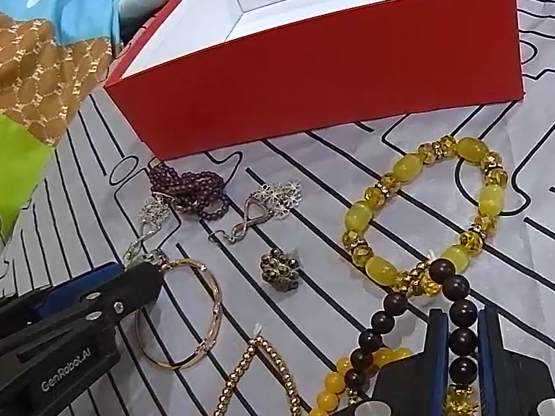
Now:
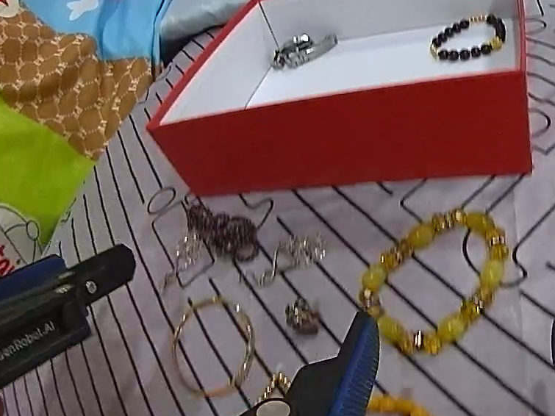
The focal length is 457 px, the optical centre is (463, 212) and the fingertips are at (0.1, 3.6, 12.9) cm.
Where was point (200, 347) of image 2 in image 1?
[167, 315]
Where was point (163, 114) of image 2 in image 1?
[123, 69]
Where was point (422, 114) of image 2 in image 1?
[404, 35]
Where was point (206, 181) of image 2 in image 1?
[170, 140]
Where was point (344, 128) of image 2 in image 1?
[318, 60]
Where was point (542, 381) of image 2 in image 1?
out of view
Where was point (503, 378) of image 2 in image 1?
[516, 315]
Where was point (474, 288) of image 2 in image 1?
[473, 219]
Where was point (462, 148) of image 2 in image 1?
[449, 72]
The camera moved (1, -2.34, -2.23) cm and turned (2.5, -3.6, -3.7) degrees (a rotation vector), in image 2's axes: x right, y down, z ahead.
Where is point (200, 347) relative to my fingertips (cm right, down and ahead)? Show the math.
In image 1: (167, 315)
Lens distortion: too large to triangulate
Estimated depth ≈ 20.9 cm
Right of the camera ≈ -14.2 cm
Down from the camera ≈ 7.3 cm
Offset = (right, down, depth) - fingertips = (-14.2, 7.3, 20.9) - (0.1, 3.6, 12.9) = (-14.3, 3.7, 8.0) cm
Between the fingers? no
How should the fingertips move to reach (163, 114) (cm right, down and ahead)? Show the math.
In image 1: (123, 69)
Lens distortion: too large to triangulate
Estimated depth ≈ 24.4 cm
Right of the camera ≈ -19.4 cm
Down from the camera ≈ -6.4 cm
Offset = (right, down, depth) - fingertips = (-19.4, -6.4, 24.4) - (0.1, 3.6, 12.9) = (-19.5, -10.0, 11.5) cm
Between the fingers? no
